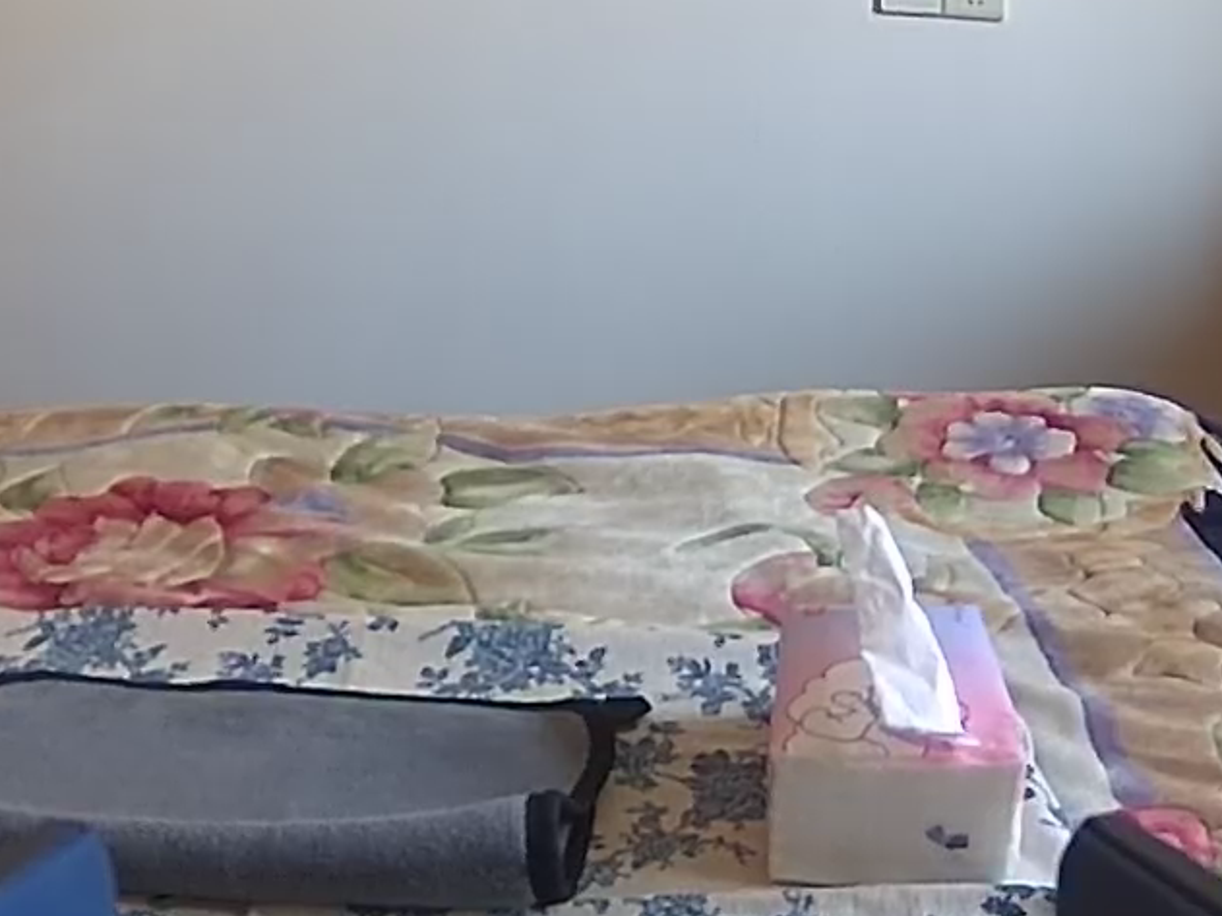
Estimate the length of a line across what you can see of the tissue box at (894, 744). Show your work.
Actual span ≈ 9.2 cm
Edges: (769, 744), (1027, 744)
Span in pixels = 1027 - 769 = 258 px
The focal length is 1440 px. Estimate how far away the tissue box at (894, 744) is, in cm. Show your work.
Distance from the camera = focal length × actual span / span in pixels = 1440 × 9.2 / 258 = 51.3 cm
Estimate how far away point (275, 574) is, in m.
0.881
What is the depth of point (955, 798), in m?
0.485
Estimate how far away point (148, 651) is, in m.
0.709
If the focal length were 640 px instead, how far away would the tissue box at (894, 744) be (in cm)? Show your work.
Distance from the camera = focal length × actual span / span in pixels = 640 × 9.2 / 258 = 22.8 cm
